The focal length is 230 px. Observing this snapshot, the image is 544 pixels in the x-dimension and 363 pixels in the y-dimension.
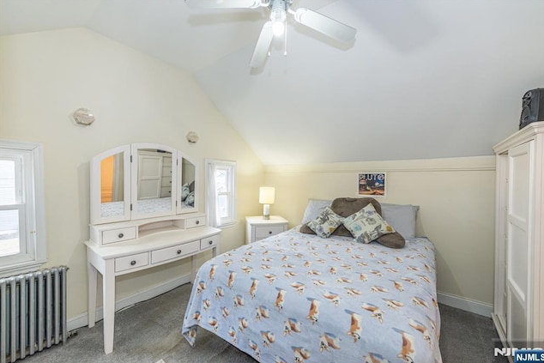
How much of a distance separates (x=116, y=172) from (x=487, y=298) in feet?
13.0

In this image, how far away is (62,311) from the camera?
1.83 m

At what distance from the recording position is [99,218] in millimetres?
2057

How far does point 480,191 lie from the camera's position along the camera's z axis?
2.41 meters

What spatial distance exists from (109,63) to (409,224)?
348 cm

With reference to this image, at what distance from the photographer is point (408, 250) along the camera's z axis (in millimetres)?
2157

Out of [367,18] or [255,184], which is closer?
[367,18]

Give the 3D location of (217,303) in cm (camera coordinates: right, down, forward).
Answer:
(-41, 92, 171)

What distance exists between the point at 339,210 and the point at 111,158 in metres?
2.53

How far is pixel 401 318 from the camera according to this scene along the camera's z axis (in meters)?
1.14

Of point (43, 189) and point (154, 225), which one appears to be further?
point (154, 225)

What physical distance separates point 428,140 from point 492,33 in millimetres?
1106

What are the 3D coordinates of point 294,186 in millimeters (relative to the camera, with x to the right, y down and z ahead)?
(372, 86, 3756)

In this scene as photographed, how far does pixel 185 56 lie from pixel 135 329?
273cm

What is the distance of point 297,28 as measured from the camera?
197 centimetres

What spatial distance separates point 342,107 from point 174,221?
2.35 metres

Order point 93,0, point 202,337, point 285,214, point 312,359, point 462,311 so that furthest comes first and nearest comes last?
point 285,214
point 462,311
point 202,337
point 93,0
point 312,359

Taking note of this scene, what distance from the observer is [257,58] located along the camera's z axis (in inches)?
68.3

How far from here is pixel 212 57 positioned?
2.46 meters

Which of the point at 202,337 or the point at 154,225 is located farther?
the point at 154,225

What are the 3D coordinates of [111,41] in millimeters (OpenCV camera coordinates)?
(-1512, -1313, 2140)

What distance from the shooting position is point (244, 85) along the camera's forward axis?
2686mm

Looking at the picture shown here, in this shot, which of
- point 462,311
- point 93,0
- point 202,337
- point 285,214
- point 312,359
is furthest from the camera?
point 285,214
